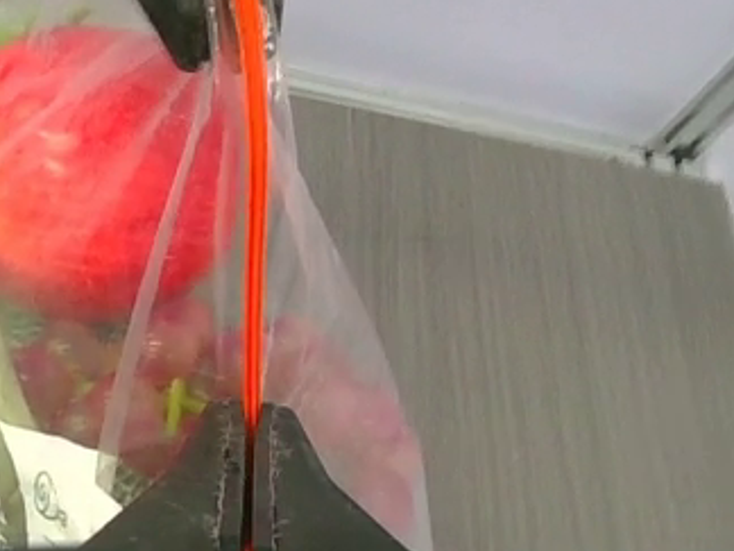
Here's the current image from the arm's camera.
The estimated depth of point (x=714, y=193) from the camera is 79.0 cm.
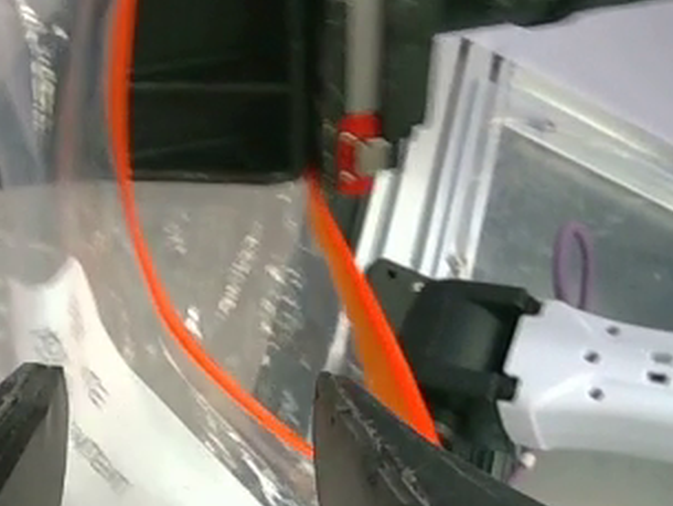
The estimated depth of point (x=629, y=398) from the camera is 41.0 cm.
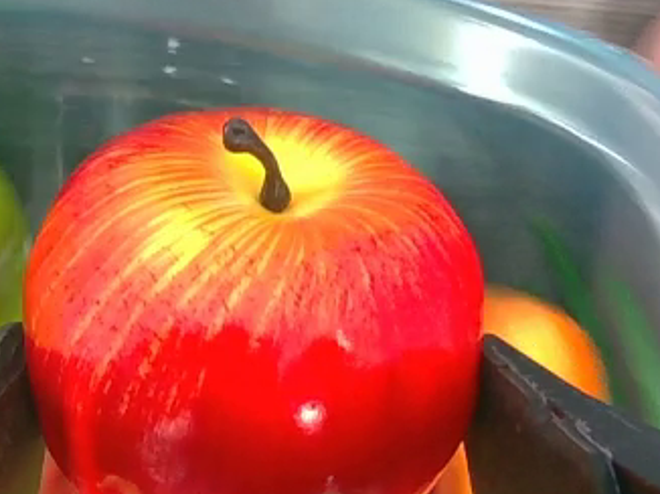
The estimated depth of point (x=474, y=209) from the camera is 22.3 cm.
